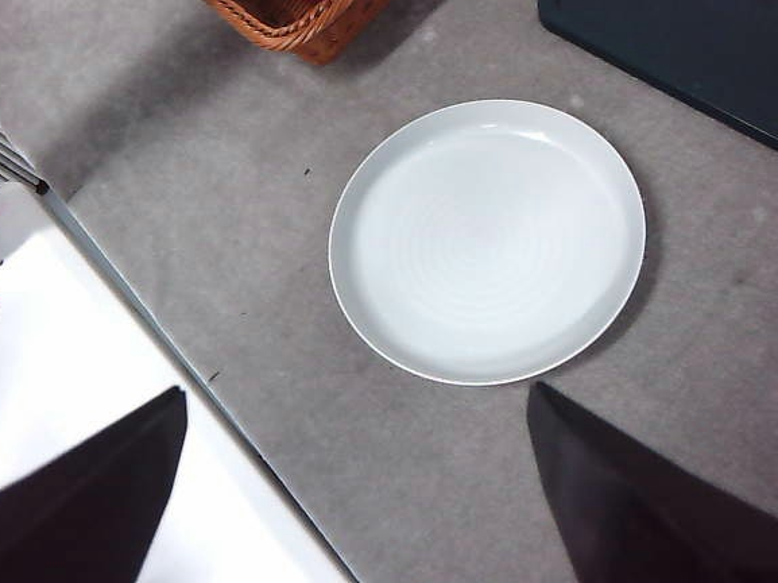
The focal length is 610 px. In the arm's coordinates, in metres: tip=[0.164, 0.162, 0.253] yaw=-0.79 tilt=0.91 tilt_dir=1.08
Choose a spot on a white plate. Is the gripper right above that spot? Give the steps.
White plate: pixel (360, 328)
Spot straight below the gripper: (510, 510)
Error right in the picture ≈ -0.075 m
Error up in the picture ≈ 0.099 m
Picture right, in the arm's axes = (cos(yaw), sin(yaw)) = (cos(-0.79), sin(-0.79)) = (0.704, -0.710)
Picture up, in the arm's axes = (-sin(yaw), cos(yaw)) = (0.710, 0.704)
Move = error right × picture right + error up × picture up = -0.075 × (0.704, -0.710) + 0.099 × (0.710, 0.704) = (0.017, 0.123) m
Target = tip + move = (0.164, 0.162) + (0.017, 0.123) = (0.181, 0.285) m
Length of the move = √(0.017² + 0.123²) = 0.124 m
Lined up (within 0.02 m)? 0.124 ≥ 0.02, so no
